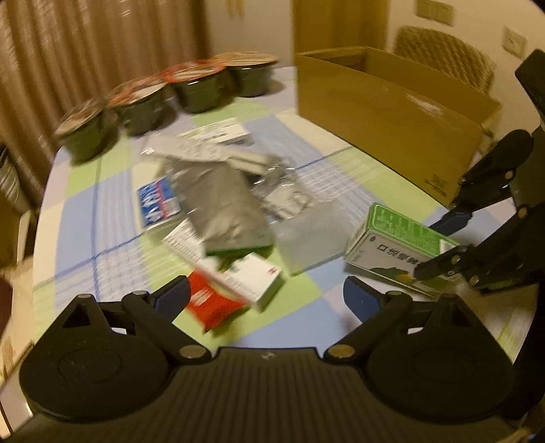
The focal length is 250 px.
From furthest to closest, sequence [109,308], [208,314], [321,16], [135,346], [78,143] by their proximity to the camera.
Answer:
[321,16] > [78,143] > [208,314] > [109,308] > [135,346]

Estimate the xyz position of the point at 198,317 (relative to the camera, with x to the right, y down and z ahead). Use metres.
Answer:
(-0.061, 0.085, 0.201)

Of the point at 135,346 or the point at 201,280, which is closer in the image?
the point at 135,346

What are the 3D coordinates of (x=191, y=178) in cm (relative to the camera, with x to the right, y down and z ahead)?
(-8.7, -4.6, 27.4)

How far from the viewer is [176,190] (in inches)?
10.43

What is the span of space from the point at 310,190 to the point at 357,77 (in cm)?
18.1

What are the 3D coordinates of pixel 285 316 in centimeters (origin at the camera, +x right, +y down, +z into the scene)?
(1.5, 8.9, 22.0)

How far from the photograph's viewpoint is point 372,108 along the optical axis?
0.320 metres

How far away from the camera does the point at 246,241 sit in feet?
0.772

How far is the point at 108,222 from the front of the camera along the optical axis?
312mm

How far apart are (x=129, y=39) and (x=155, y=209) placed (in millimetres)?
1311

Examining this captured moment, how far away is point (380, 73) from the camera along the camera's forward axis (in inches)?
18.21

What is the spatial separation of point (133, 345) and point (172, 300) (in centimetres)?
5.0

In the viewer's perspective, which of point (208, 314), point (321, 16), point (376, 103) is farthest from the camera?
point (321, 16)

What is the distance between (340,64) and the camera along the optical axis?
443mm

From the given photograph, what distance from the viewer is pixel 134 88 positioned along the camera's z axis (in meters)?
0.450

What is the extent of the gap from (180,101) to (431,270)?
1.805 feet

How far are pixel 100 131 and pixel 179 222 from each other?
0.336 metres

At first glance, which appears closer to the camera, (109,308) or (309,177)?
(109,308)

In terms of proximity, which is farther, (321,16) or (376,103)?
(321,16)

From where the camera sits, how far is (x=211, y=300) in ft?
0.696

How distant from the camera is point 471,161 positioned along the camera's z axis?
0.743 ft

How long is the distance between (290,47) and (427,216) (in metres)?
0.708
